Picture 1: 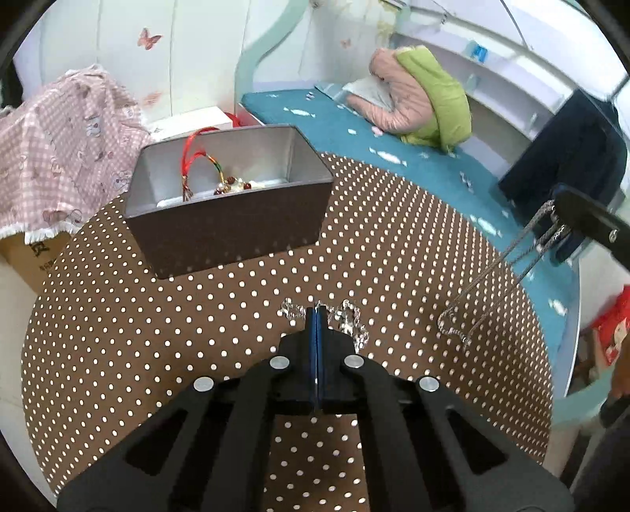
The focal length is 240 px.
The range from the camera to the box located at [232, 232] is 15.6 cm.
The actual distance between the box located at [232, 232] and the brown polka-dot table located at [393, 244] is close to 14.9 cm.
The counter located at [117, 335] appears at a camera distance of 12.4 cm.
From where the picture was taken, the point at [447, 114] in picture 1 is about 93.6 cm away.
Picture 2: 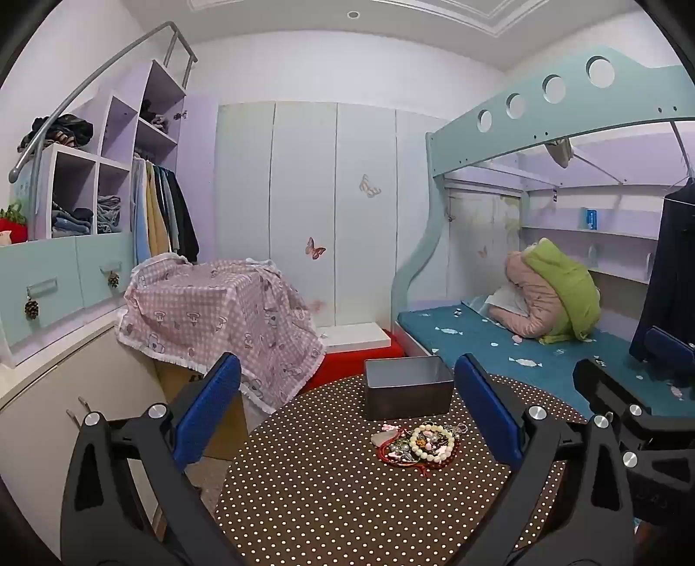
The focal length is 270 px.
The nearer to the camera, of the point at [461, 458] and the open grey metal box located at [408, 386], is the point at [461, 458].
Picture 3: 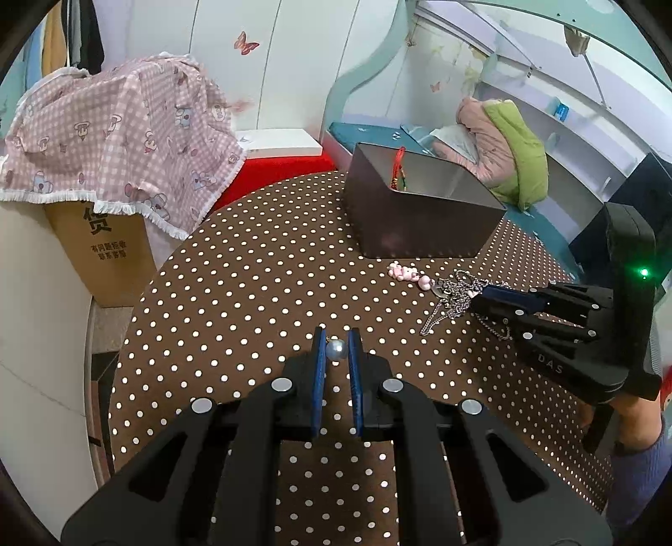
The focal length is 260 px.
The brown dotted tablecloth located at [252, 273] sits 18.4 cm from the camera.
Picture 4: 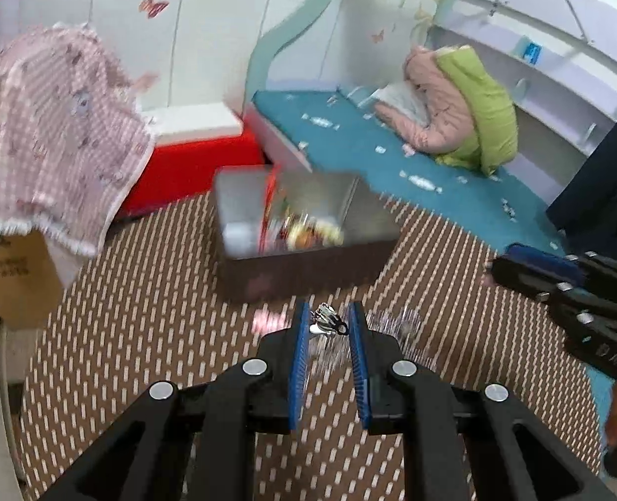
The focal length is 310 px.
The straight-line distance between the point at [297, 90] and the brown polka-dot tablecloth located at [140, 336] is 153.2 cm.
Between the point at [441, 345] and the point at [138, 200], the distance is 118.4 cm.
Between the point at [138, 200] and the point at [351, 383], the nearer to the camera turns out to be the point at [351, 383].
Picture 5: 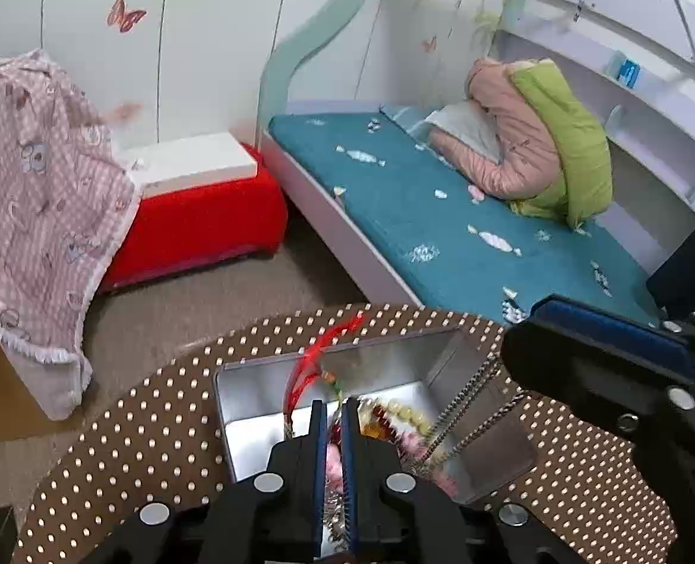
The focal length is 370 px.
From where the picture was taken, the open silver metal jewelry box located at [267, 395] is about 18.4 cm away.
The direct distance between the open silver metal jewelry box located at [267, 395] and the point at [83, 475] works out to 12.8 cm.
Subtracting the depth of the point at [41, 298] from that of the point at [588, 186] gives 47.6 cm.
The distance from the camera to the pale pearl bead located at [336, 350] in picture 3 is 12.5 cm.
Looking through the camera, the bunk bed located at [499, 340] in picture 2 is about 124.2 cm away.
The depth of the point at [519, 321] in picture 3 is 14.1 cm.
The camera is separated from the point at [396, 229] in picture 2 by 166.2 cm.
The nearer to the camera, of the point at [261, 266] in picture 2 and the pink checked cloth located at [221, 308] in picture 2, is the pink checked cloth located at [221, 308] in picture 2.
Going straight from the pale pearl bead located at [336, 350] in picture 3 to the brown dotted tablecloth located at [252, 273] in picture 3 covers 9.3 cm.
